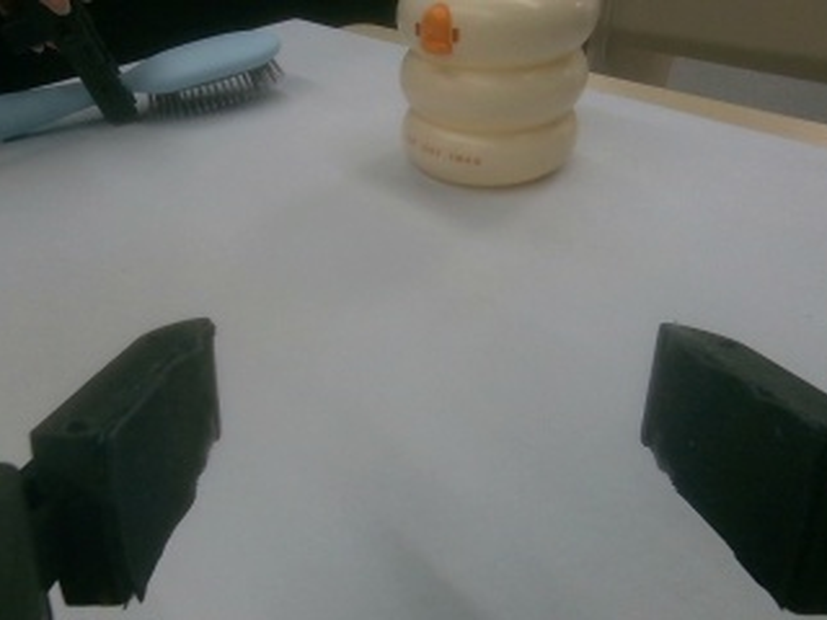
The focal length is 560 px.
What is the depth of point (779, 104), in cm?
140.8
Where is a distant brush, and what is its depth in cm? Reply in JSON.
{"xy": [143, 78], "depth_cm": 42.2}
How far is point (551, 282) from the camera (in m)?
0.25
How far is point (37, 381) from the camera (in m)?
0.22
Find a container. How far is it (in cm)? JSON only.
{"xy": [492, 89], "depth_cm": 28.1}
